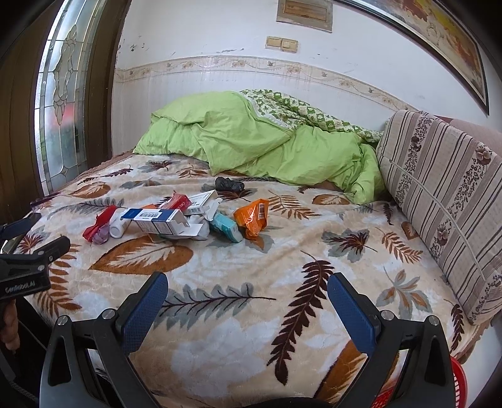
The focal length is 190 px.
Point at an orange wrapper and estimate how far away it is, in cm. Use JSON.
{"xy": [251, 217], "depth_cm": 36.7}
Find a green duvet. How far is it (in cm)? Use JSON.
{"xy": [251, 132], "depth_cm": 68.4}
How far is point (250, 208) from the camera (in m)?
0.373
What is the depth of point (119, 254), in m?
0.269
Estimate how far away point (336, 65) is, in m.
0.742
